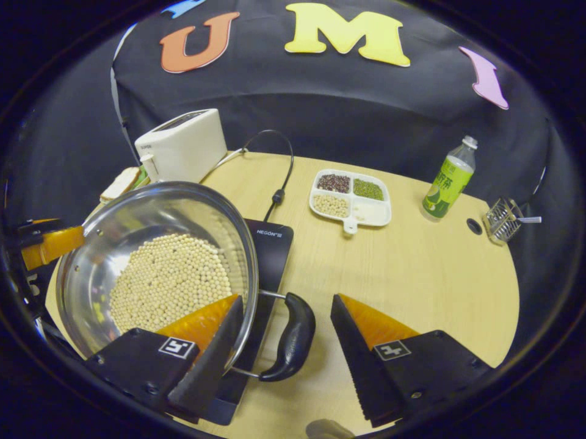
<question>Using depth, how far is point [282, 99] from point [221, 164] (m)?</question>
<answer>0.270 metres</answer>
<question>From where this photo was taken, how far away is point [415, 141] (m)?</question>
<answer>0.473 metres</answer>
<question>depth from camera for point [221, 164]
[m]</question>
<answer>0.491 metres</answer>
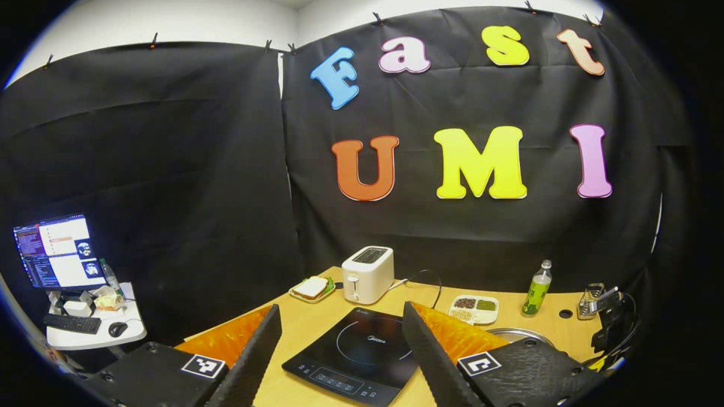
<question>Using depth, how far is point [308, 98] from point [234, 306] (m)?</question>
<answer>1.206 metres</answer>
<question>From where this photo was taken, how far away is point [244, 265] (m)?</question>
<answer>0.965 metres</answer>
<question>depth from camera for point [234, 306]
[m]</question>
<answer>0.907 metres</answer>
